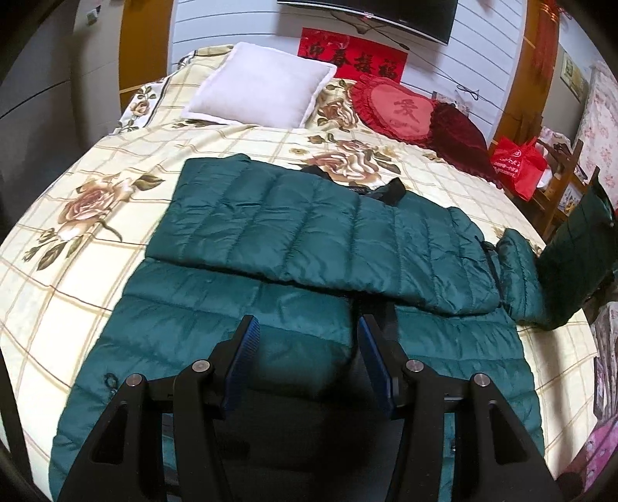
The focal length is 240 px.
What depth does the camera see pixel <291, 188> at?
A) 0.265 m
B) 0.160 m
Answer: A
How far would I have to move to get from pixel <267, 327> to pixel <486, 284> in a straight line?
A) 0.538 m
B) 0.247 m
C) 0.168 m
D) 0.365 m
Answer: B
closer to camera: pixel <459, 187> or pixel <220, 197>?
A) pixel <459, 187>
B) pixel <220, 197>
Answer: B
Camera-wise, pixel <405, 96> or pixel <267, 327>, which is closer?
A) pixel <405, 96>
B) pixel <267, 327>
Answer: B
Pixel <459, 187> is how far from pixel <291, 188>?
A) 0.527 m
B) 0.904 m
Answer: A
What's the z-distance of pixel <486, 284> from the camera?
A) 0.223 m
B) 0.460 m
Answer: A
